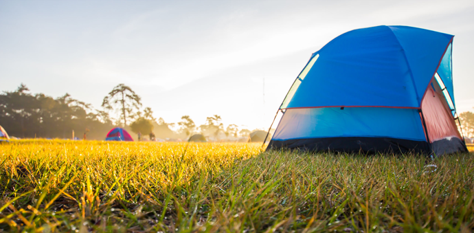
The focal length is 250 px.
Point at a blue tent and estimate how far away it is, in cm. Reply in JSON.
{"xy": [374, 95], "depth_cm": 260.0}
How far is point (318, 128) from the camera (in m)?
2.909
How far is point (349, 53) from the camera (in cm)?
296.4
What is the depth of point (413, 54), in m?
2.742
